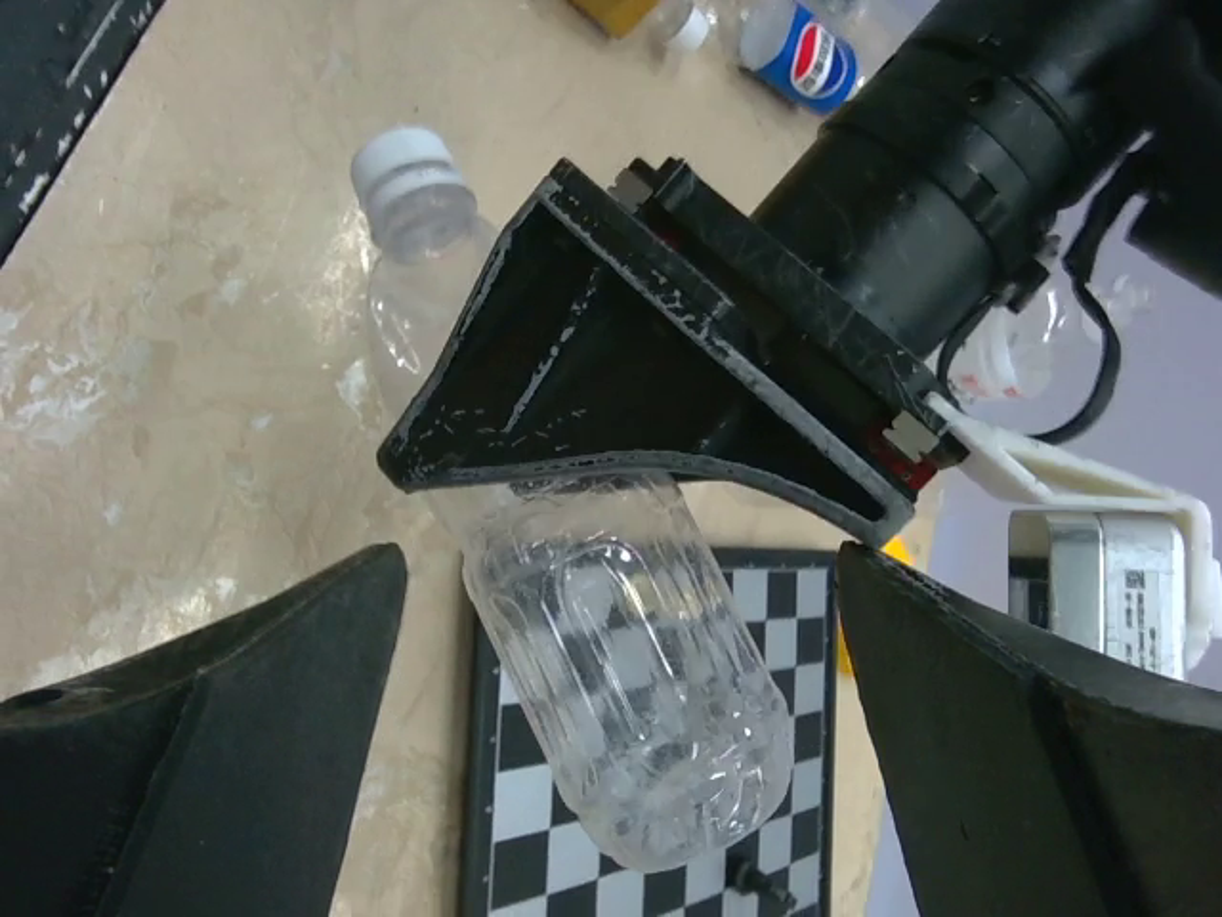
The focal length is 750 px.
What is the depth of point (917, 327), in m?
0.167
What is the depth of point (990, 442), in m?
0.147
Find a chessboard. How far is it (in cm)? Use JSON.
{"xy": [531, 864], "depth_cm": 40.6}
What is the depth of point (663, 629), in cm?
18.5
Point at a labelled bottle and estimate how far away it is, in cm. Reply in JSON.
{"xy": [652, 698], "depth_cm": 18.4}
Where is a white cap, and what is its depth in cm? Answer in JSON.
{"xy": [384, 176], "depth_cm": 20.6}
